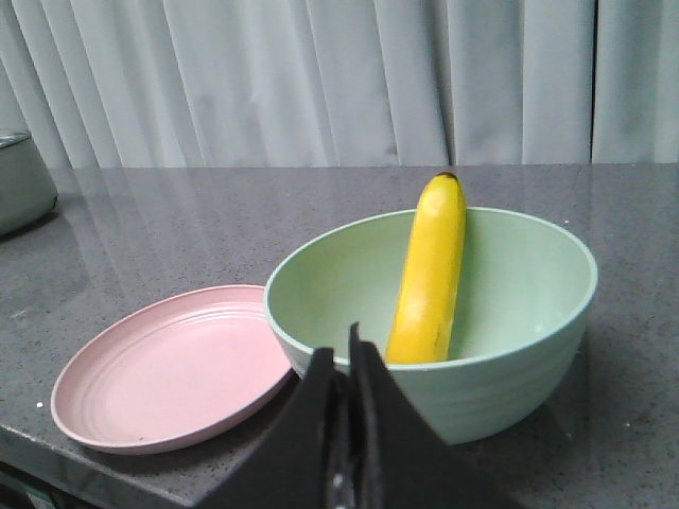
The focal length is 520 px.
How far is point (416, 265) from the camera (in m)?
0.372
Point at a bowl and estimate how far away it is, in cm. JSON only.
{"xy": [499, 371], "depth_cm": 24.5}
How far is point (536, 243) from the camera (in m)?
0.364
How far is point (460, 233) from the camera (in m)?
0.379
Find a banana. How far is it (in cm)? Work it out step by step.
Location: (430, 277)
Opposite edges: (405, 265), (461, 275)
Size in the image = sqrt((461 - 405)^2 + (275 - 265)^2) = 57 px
Actual size: about 4.0 cm
Depth = focal length * actual size / size in the image = 520 * 4.0 / 57 = 36.5 cm
